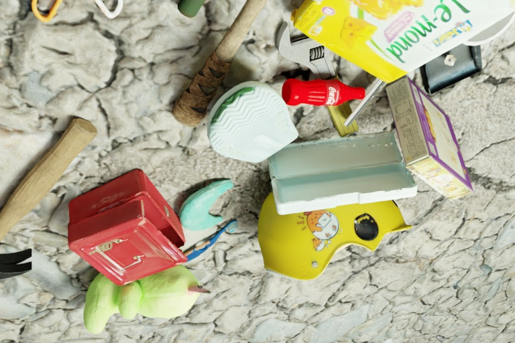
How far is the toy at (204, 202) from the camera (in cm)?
96.1
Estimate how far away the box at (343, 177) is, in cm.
88.8
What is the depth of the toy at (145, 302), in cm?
99.3
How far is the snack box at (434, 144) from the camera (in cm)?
91.8
